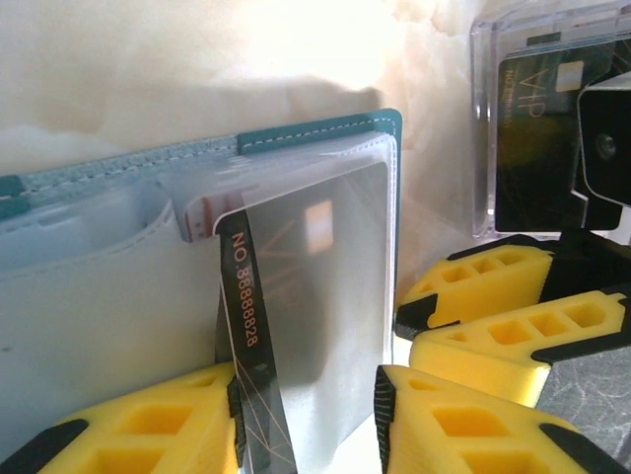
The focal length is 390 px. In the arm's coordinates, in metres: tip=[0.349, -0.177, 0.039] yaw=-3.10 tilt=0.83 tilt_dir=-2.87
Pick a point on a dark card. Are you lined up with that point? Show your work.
Dark card: pixel (251, 327)
Going straight down, the gripper lands at: (298, 373)
Gap right in the picture: about -0.014 m
Gap up in the picture: about 0.019 m
Picture right, in the arm's axes = (cos(yaw), sin(yaw)) = (cos(-3.10), sin(-3.10)) = (-0.999, -0.042)
Picture up, in the arm's axes = (-sin(yaw), cos(yaw)) = (0.042, -0.999)
Move = gap right * picture right + gap up * picture up = -0.014 * (-0.999, -0.042) + 0.019 * (0.042, -0.999) = (0.015, -0.018) m
Target = tip + move = (0.349, -0.177) + (0.015, -0.018) = (0.364, -0.195) m
Distance to move = sqrt(0.015^2 + (-0.018)^2) = 0.023 m
Lined up (within 0.02 m)? 0.023 >= 0.02, so no
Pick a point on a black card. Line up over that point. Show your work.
Black card: pixel (532, 129)
Going straight down, the gripper lands at: (298, 373)
Gap right in the picture: about 0.137 m
Gap up in the picture: about 0.058 m
Picture right, in the arm's axes = (cos(yaw), sin(yaw)) = (cos(-3.10), sin(-3.10)) = (-0.999, -0.042)
Picture up, in the arm's axes = (-sin(yaw), cos(yaw)) = (0.042, -0.999)
Move = gap right * picture right + gap up * picture up = 0.137 * (-0.999, -0.042) + 0.058 * (0.042, -0.999) = (-0.134, -0.064) m
Target = tip + move = (0.349, -0.177) + (-0.134, -0.064) = (0.215, -0.241) m
Distance to move = sqrt((-0.134)^2 + (-0.064)^2) = 0.148 m
Lined up before moving (within 0.02 m)? 0.148 >= 0.02, so no
